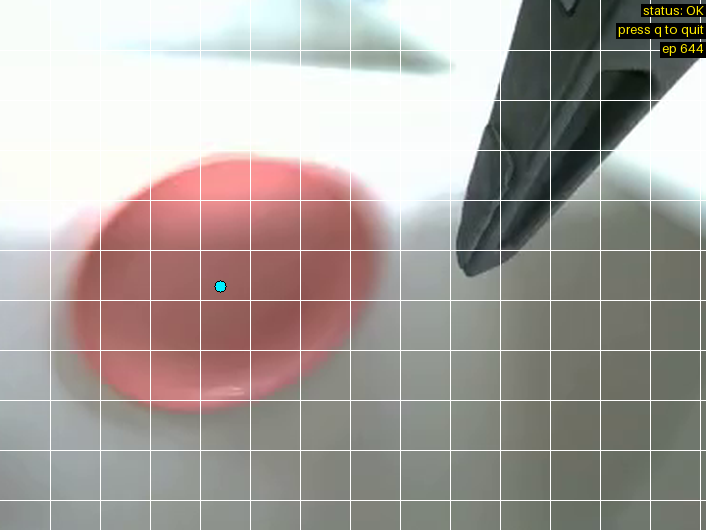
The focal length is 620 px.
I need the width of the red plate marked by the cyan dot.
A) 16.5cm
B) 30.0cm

A

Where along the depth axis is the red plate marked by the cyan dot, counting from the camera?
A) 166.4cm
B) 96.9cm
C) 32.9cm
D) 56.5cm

C

